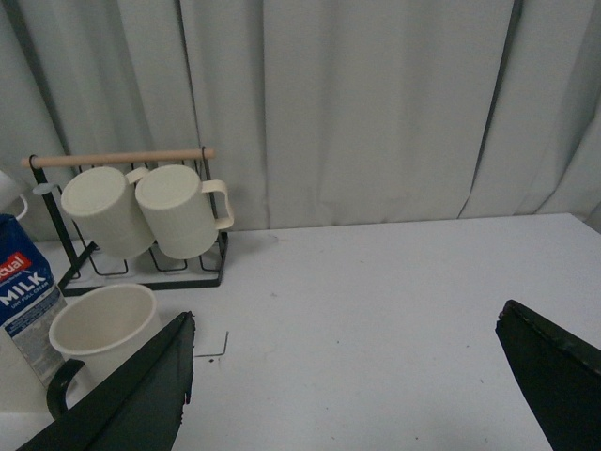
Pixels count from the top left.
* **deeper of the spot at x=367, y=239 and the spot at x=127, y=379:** the spot at x=367, y=239
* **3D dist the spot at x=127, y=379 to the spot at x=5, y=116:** 593 mm
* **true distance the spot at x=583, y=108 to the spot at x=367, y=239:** 375 mm
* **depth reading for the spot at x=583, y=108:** 553 mm
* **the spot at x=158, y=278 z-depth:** 532 mm
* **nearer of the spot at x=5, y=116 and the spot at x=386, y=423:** the spot at x=386, y=423
